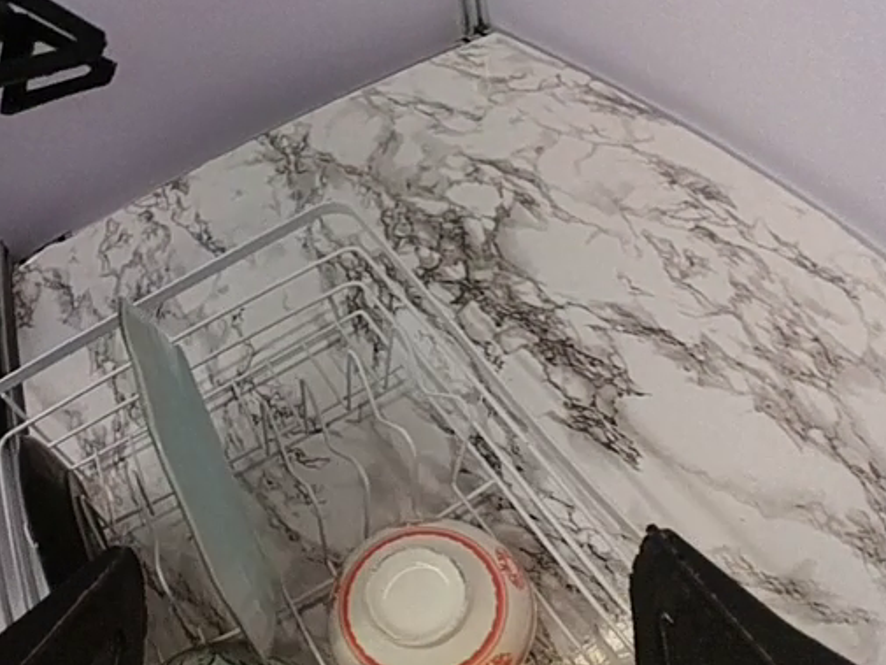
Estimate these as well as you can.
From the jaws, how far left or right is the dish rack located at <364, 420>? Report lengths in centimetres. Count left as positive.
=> 1.0
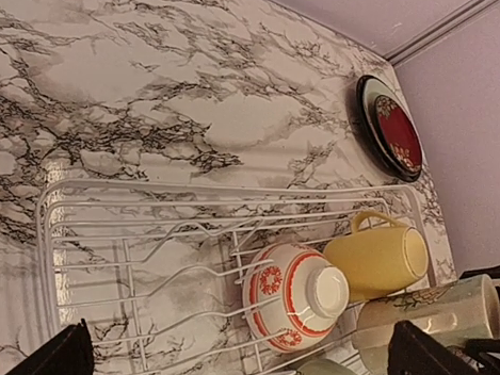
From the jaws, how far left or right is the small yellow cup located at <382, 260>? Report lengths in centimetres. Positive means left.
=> -14.5
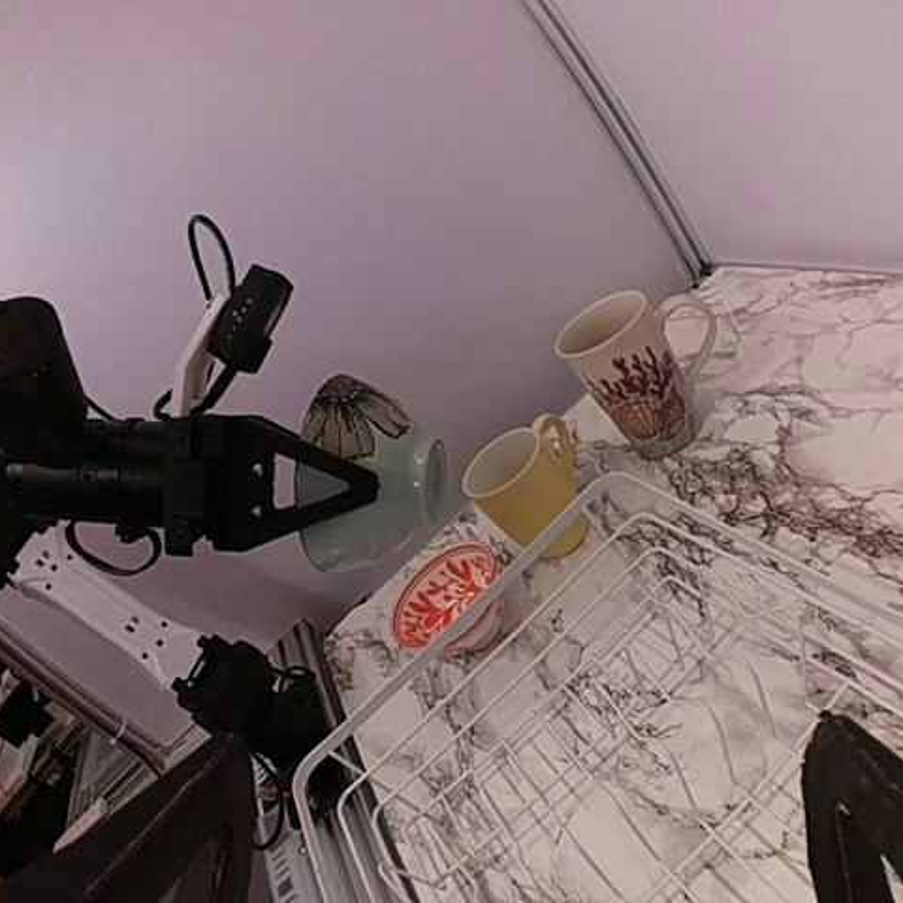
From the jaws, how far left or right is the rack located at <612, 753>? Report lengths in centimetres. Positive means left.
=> -6.2
